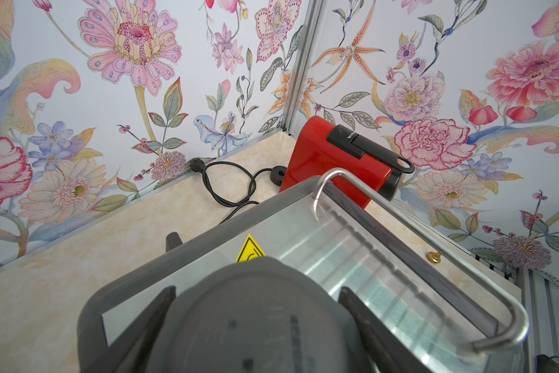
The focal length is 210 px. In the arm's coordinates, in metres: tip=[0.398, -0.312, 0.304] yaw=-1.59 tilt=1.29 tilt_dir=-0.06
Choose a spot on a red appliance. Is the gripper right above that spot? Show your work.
Red appliance: pixel (330, 146)
Going straight down, the gripper lands at: (252, 315)
Gap right in the image ≈ 0.157 m
Gap up in the image ≈ 0.302 m
Image right, in the arm's axes = (cos(yaw), sin(yaw)) = (cos(-1.59), sin(-1.59)) = (-0.019, -1.000)
Image up, in the arm's axes = (-sin(yaw), cos(yaw)) = (1.000, -0.019)
Move = gap right × image right + gap up × image up = 0.157 × (-0.019, -1.000) + 0.302 × (1.000, -0.019) = (0.299, -0.163) m
New position = tip + move = (0.398, -0.312) + (0.299, -0.163) = (0.697, -0.475) m
Distance to move = √(0.299² + (-0.163)²) = 0.341 m
Lined up (within 0.02 m)? 0.341 ≥ 0.02, so no
